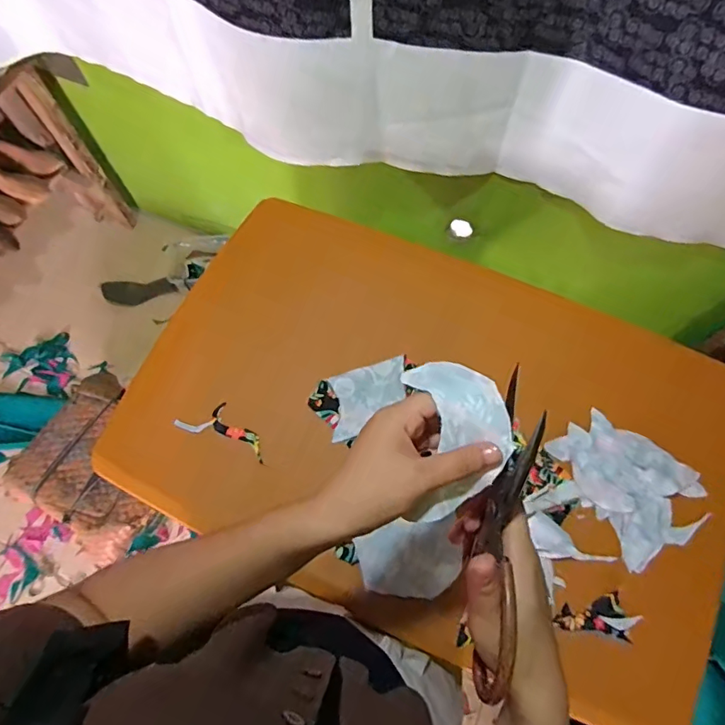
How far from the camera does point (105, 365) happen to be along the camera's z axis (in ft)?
4.520

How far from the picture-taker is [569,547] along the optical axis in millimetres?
552

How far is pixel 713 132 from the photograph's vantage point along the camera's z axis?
0.663m

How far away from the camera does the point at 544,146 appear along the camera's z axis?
30.88 inches

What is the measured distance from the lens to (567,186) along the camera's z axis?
2.677 feet

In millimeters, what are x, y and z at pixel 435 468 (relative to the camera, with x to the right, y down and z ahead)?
(44, 63, 290)

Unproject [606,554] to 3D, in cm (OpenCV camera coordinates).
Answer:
(28.0, 22.1, 55.9)

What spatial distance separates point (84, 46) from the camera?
977 millimetres

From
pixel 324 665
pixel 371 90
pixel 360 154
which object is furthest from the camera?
pixel 360 154

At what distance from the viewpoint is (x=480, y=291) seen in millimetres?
967

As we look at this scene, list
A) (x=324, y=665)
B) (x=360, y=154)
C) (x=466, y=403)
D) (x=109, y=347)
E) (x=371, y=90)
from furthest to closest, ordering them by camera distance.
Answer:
1. (x=109, y=347)
2. (x=360, y=154)
3. (x=371, y=90)
4. (x=324, y=665)
5. (x=466, y=403)

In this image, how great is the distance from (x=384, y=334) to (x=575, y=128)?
0.469 meters

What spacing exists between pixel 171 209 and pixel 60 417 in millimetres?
790

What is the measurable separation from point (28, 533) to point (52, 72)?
110.8 centimetres

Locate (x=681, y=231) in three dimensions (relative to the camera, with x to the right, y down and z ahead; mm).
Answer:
(513, -210, 781)

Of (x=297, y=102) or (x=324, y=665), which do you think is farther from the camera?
(x=297, y=102)

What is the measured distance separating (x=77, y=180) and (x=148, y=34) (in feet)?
2.041

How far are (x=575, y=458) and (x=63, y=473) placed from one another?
3.257 feet

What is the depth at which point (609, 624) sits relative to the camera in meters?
0.536

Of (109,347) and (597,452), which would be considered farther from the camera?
(109,347)

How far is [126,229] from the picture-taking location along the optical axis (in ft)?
5.046

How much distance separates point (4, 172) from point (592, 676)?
1664 mm

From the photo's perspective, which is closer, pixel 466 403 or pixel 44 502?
pixel 466 403
